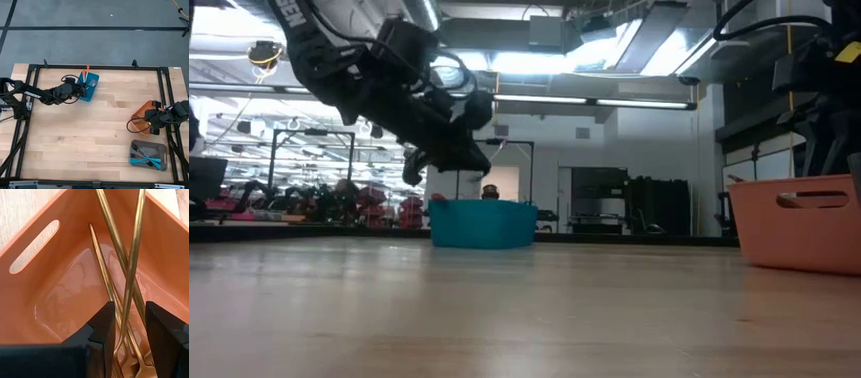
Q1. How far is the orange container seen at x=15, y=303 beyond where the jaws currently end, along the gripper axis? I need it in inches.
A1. 1.2 inches.

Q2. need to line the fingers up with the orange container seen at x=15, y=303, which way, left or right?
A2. Left.

